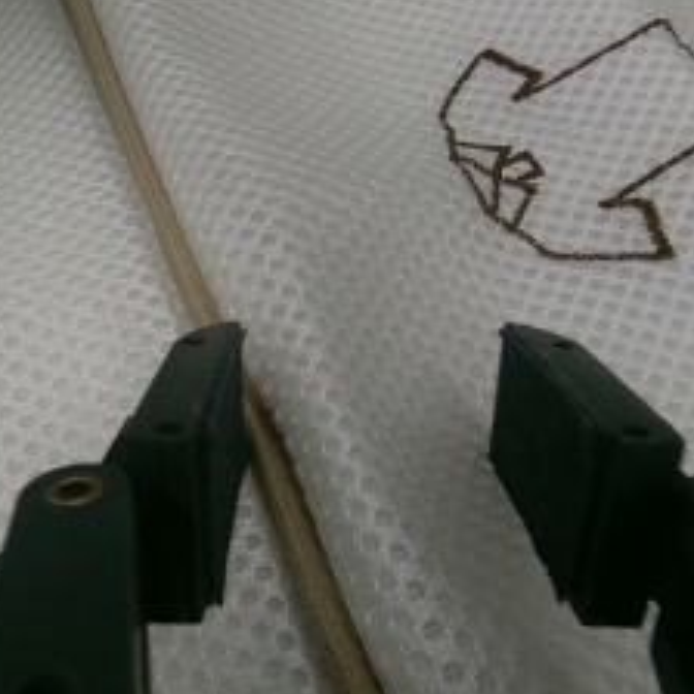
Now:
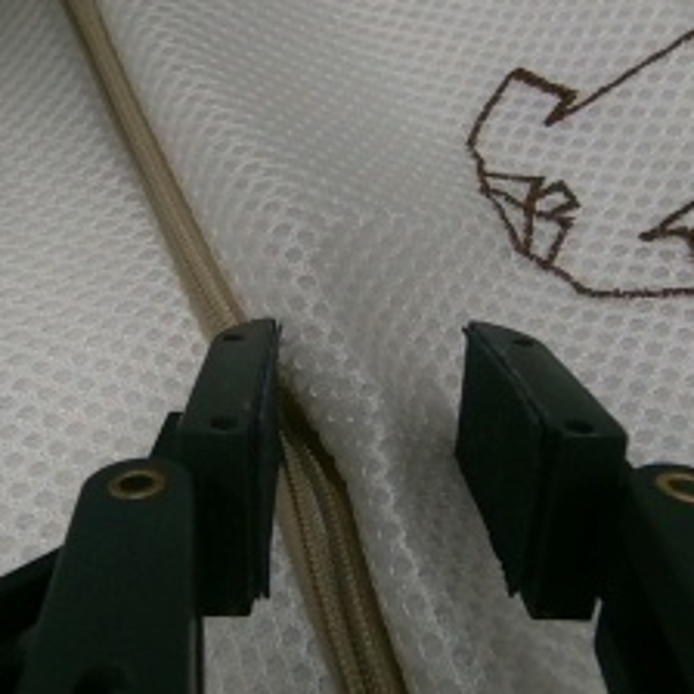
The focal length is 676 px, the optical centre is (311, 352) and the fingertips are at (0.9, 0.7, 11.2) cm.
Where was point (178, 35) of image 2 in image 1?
[160, 17]
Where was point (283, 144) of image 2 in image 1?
[255, 123]
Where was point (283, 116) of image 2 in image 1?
[258, 97]
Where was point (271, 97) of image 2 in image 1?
[247, 79]
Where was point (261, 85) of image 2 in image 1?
[239, 66]
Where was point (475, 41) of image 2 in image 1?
[448, 23]
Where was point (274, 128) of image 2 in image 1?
[247, 109]
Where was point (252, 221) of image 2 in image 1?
[229, 208]
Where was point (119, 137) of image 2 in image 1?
[103, 107]
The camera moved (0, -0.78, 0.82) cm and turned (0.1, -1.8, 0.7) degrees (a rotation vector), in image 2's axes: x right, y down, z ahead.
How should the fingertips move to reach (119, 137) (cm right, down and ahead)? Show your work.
In image 1: (103, 107)
Lens distortion: small
Corrected for the turn = (103, 107) rotated by (-0.1, 1.8, -0.7) degrees = (123, 113)
Disparity in y = 113 - 137 = -24 px
Pixels from centre = 113 - 352 = -239 px
Depth = (focal length × move down - pixels from centre × move ahead) / disparity = (676 × (-0.78) - (-239) × 0.82) / (-24) = (-527.28 - (-195.98)) / (-24) = -331.3 / (-24) = 13.8 cm
Right of the camera = (x - centre x) × depth / focal length = (119 - 311) × 13.8 / 676 = -3.9 cm
Down from the camera = (y - centre y) × depth / focal length = (137 - 352) × 13.8 / 676 = -4.4 cm
From the fingertips = (right, down, depth) - fingertips = (-3.9, -4.4, 13.8) - (0.9, 0.7, 11.2) = (-4.8, -5.1, 2.6) cm
Between the fingers? no
